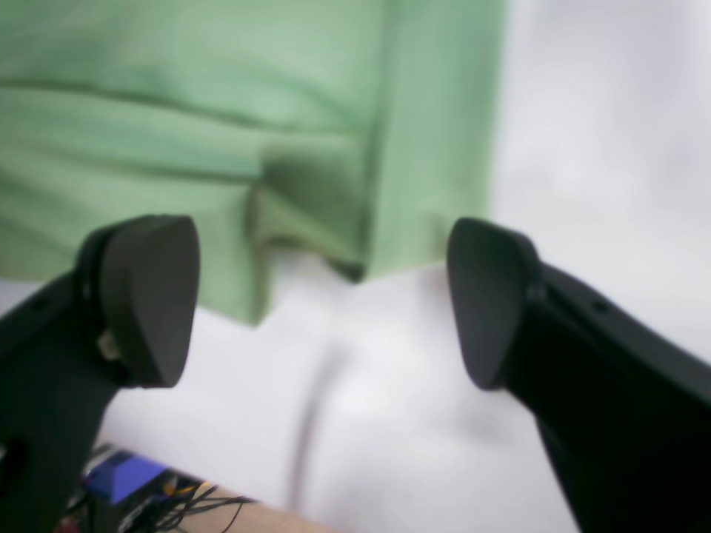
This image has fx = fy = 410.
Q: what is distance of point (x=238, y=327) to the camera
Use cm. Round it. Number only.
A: 21
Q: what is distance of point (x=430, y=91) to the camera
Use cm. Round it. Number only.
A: 18
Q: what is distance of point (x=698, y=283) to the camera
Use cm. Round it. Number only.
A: 16
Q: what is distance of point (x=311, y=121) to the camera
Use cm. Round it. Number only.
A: 19
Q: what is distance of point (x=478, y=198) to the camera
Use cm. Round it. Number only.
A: 18
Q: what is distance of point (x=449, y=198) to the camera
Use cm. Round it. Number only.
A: 18
